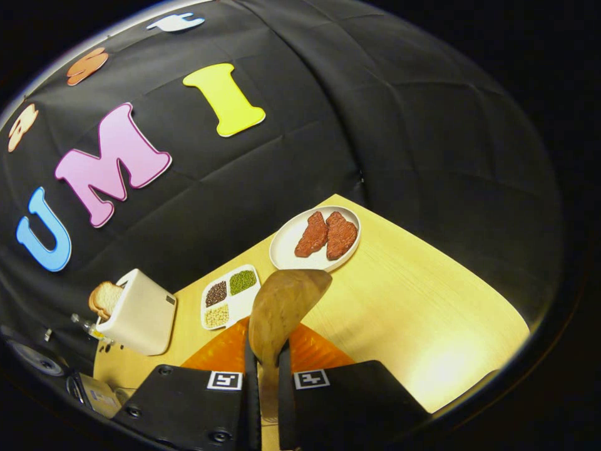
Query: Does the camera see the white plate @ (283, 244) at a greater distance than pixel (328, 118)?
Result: No
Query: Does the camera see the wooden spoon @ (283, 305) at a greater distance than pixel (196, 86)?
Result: No
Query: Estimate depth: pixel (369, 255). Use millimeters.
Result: 349mm
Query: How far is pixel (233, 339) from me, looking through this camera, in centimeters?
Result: 9.3cm
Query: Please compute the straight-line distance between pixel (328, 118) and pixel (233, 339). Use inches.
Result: 31.2in
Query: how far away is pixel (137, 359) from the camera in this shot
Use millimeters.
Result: 293mm
